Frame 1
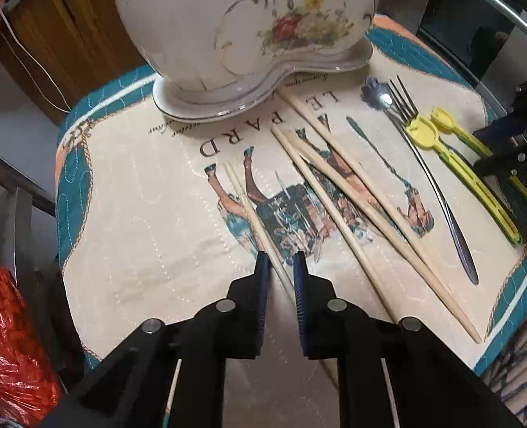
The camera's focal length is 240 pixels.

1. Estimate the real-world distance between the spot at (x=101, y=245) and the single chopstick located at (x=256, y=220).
0.110 metres.
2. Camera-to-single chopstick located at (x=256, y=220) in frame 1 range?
0.137 metres.
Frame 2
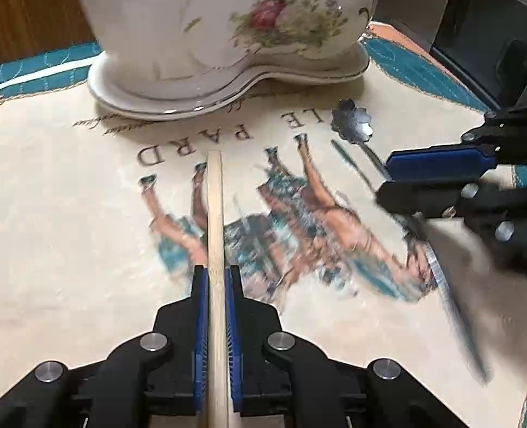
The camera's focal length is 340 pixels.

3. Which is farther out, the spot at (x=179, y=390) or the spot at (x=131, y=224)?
The spot at (x=131, y=224).
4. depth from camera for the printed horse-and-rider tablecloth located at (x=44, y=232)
0.128 metres.
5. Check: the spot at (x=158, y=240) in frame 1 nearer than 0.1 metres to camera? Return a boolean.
False
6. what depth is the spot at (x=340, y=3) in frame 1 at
0.096 metres.
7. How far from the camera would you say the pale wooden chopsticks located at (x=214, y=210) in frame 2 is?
0.149 metres.
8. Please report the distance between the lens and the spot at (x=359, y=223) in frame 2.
0.155 metres.
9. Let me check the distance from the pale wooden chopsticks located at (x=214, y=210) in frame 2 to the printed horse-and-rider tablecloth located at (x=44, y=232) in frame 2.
0.080 metres.
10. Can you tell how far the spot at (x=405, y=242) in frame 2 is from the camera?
0.153 metres.
